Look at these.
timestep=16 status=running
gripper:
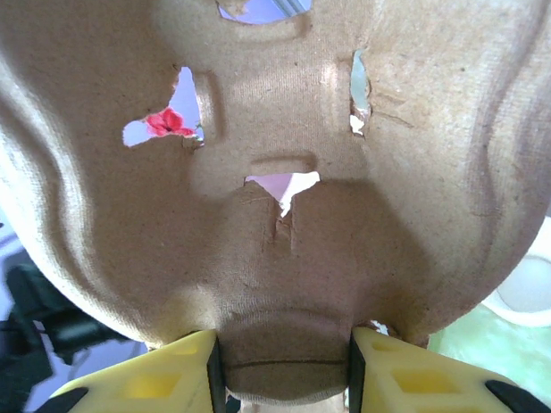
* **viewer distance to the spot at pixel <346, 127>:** 90 millimeters
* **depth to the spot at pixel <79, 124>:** 68 millimeters
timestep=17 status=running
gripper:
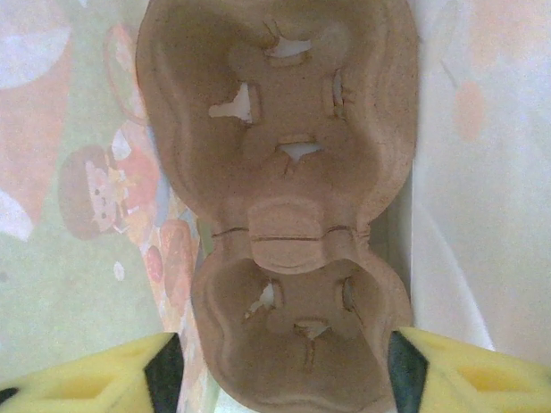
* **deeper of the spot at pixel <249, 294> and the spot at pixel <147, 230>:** the spot at pixel <249, 294>
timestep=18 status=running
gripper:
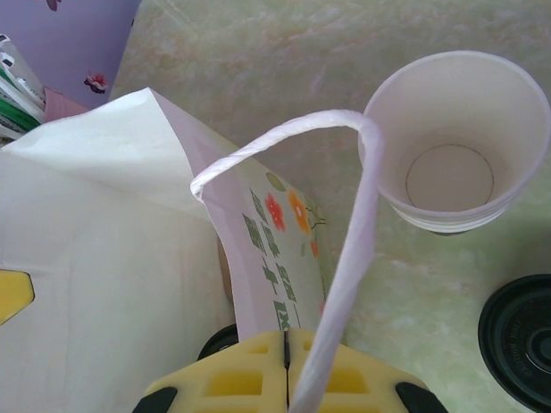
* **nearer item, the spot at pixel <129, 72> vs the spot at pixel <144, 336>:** the spot at pixel <144, 336>
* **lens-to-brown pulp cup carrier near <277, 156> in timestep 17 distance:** 171 millimeters
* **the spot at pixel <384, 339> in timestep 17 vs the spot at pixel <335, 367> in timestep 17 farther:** the spot at pixel <335, 367> in timestep 17
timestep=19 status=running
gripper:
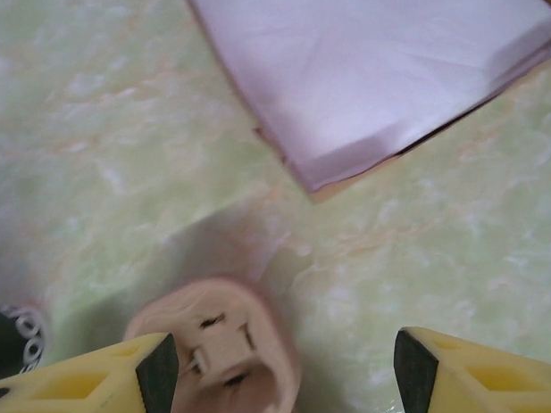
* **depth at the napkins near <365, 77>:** 252 millimeters
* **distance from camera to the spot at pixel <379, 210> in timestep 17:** 139 millimeters
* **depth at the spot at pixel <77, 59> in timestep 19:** 334 millimeters
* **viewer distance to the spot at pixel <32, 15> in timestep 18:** 559 millimeters
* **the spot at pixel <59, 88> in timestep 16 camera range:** 64 millimeters
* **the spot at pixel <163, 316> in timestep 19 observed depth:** 227 millimeters
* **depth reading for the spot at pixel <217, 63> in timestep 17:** 153 millimeters
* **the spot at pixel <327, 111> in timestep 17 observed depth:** 165 millimeters
